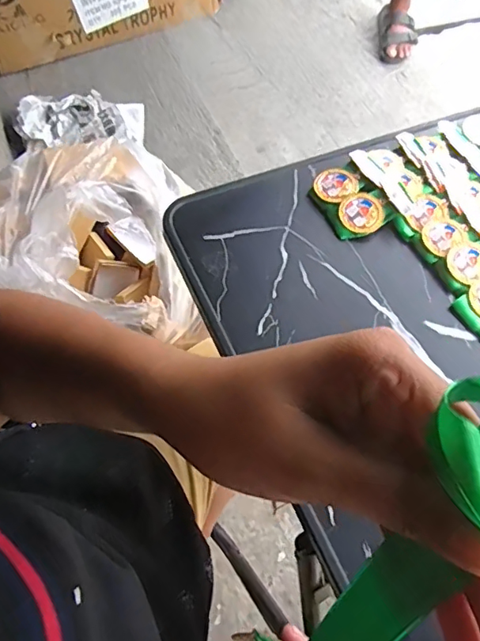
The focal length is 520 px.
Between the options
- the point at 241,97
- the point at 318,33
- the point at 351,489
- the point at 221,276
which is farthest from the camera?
the point at 318,33

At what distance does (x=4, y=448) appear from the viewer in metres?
0.43

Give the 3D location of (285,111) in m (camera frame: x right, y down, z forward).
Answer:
(0.136, -0.619, 1.521)

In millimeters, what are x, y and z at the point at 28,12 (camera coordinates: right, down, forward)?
(-451, -656, 1078)

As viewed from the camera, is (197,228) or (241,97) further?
(241,97)

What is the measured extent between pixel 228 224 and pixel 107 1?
972 mm

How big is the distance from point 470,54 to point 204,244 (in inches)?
70.24

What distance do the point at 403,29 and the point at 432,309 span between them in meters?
1.50

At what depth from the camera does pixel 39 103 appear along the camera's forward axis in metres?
1.09

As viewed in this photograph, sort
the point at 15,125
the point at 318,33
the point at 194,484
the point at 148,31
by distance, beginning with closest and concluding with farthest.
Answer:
the point at 194,484, the point at 15,125, the point at 148,31, the point at 318,33

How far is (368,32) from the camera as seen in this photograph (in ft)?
5.53

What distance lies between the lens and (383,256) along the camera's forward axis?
445mm

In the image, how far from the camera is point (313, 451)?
0.16m

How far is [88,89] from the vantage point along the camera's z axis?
1.17 meters

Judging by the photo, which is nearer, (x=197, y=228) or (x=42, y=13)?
(x=197, y=228)

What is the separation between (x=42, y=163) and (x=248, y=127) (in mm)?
957

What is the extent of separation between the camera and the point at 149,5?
1.18 metres

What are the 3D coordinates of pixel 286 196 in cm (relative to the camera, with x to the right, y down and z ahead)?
(4.2, -11.0, 46.0)

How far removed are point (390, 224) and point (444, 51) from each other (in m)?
1.63

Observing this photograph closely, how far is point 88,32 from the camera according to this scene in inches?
46.51

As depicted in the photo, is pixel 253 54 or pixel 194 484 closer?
pixel 194 484

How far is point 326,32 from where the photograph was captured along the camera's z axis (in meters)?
1.71

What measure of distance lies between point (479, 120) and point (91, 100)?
0.87 m
